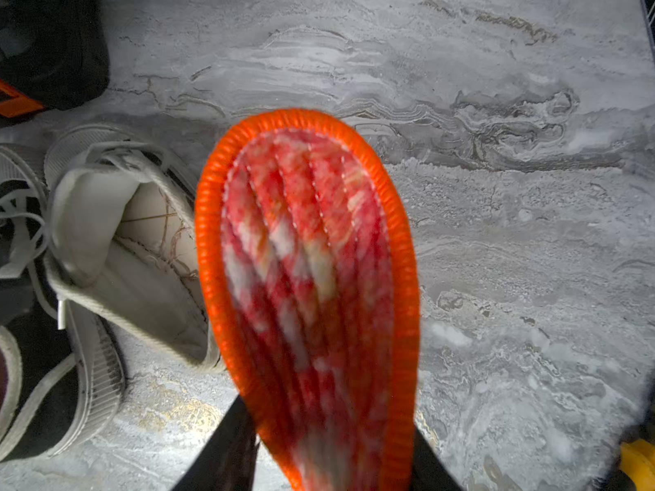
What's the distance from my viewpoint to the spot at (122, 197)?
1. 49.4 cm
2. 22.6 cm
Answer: 2
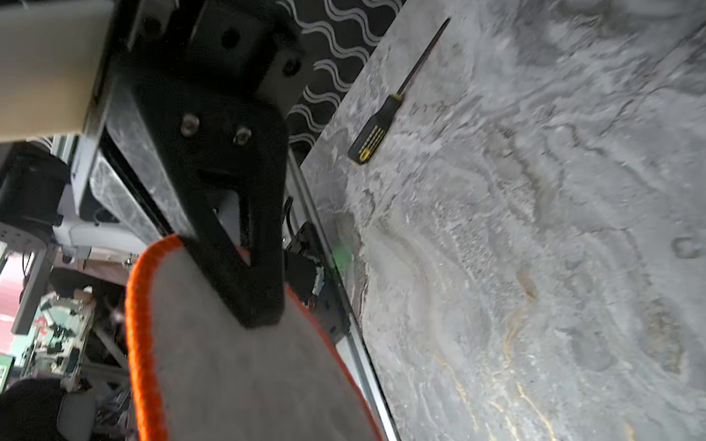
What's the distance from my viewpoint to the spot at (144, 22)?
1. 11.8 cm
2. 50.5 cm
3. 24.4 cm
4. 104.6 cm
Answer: 1
